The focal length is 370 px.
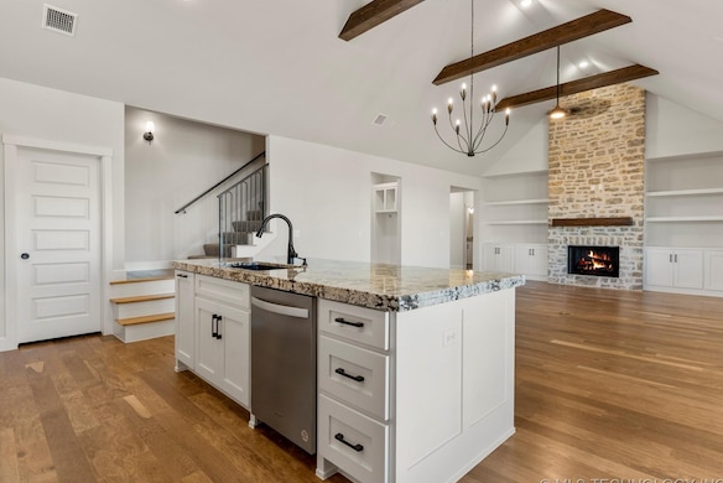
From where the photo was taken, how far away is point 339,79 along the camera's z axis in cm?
523

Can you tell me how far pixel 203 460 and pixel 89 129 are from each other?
4.02 m

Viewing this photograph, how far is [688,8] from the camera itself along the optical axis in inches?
120

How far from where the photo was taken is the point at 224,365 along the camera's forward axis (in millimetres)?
2448

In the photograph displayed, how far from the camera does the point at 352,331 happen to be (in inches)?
60.5

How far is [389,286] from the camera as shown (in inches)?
62.4

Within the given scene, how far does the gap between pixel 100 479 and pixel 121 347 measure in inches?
96.0

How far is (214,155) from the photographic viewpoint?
6.65 metres

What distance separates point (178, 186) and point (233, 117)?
1.81 metres

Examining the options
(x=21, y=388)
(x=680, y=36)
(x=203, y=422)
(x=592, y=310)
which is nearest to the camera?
(x=203, y=422)

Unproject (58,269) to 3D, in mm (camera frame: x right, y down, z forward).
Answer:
(-3310, 302, 4179)

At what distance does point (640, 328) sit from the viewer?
14.2 ft

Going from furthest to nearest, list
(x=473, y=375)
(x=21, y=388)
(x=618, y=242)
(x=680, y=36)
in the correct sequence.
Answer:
(x=618, y=242) → (x=680, y=36) → (x=21, y=388) → (x=473, y=375)

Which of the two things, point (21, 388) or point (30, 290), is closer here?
point (21, 388)

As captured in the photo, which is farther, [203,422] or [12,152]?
[12,152]

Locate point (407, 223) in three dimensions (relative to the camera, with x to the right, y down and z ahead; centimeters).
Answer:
(99, -39, 790)

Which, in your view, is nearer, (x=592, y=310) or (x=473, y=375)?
(x=473, y=375)

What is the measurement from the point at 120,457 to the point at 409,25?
204 inches

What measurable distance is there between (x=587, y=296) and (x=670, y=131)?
3.56 metres

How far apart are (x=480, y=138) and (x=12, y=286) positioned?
7988 millimetres

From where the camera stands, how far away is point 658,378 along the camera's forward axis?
2.88 meters

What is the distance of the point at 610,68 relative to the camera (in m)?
6.72

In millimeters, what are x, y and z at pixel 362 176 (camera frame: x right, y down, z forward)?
(16, -1246, 7128)
